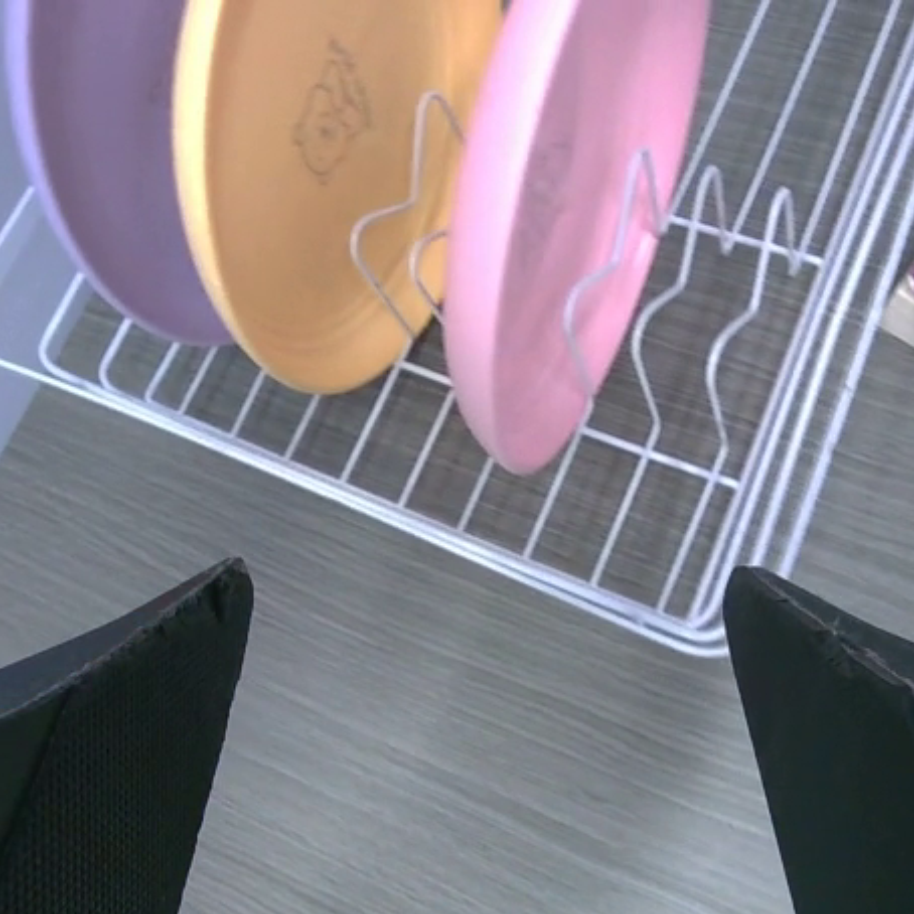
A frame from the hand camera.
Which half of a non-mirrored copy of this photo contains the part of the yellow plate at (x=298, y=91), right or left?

left

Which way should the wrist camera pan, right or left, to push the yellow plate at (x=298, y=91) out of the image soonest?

right

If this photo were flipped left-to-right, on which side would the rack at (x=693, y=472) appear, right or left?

left

